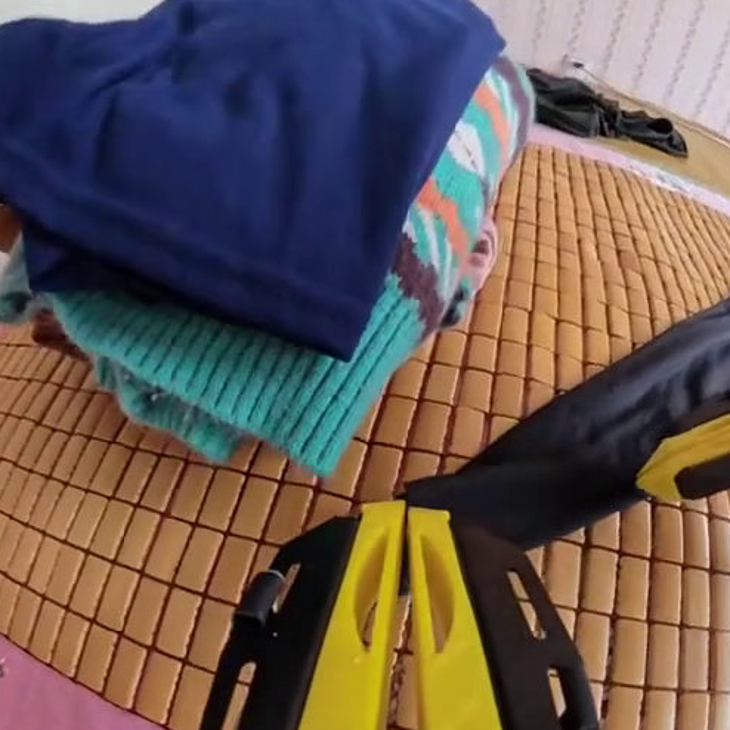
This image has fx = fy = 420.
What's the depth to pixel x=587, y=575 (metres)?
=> 0.19 metres
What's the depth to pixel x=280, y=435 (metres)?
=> 0.18 metres
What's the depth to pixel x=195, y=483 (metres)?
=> 0.25 metres
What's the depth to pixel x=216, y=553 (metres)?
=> 0.22 metres
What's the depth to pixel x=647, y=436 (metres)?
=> 0.25 metres
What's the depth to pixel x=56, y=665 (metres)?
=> 0.17 metres
